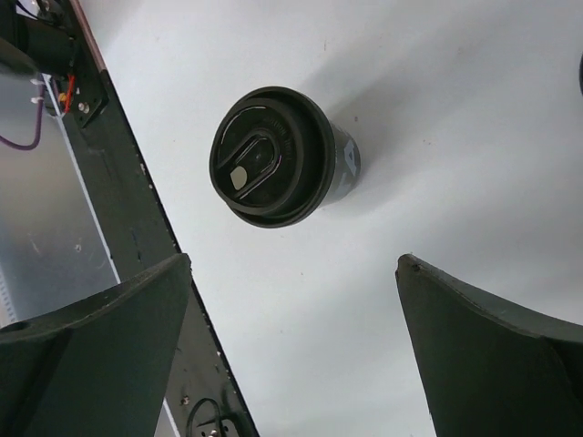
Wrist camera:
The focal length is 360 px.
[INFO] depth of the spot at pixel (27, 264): 24.2 inches
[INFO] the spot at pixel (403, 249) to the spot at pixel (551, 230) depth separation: 2.0 inches
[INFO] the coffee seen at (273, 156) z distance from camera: 8.4 inches
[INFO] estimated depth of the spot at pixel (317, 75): 12.1 inches
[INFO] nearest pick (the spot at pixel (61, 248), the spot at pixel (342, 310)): the spot at pixel (342, 310)
